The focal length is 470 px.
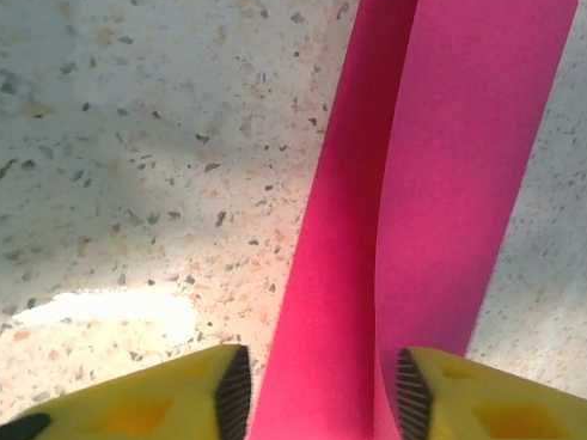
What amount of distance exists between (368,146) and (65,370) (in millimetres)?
98

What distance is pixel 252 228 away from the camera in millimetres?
128

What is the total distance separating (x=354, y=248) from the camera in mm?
148

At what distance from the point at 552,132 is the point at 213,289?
0.492ft

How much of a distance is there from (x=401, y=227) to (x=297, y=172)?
4.7cm

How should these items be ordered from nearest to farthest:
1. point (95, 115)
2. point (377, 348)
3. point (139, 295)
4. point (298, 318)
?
point (95, 115), point (139, 295), point (298, 318), point (377, 348)

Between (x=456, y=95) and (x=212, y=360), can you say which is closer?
(x=212, y=360)

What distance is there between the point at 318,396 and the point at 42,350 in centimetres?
9.1

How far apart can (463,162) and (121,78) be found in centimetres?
11.4

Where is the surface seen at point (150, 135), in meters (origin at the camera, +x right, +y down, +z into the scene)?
(-0.032, -0.019, 0.105)

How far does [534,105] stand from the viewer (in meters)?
0.170

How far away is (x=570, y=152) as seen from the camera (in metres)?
0.196

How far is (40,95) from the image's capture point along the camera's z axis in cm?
9.2

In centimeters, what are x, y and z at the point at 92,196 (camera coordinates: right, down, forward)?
(-4.4, -0.5, 10.4)

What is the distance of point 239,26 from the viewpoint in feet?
0.348

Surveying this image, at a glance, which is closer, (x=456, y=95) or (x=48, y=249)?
(x=48, y=249)

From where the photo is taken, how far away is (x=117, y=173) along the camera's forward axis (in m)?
0.105

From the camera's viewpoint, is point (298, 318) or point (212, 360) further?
point (298, 318)

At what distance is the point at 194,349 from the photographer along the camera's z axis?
0.435 feet

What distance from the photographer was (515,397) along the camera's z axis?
6.8 cm

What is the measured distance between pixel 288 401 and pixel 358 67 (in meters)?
0.109

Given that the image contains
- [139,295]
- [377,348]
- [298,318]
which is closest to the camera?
[139,295]

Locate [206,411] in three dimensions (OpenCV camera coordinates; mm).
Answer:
(-12, 27, 68)
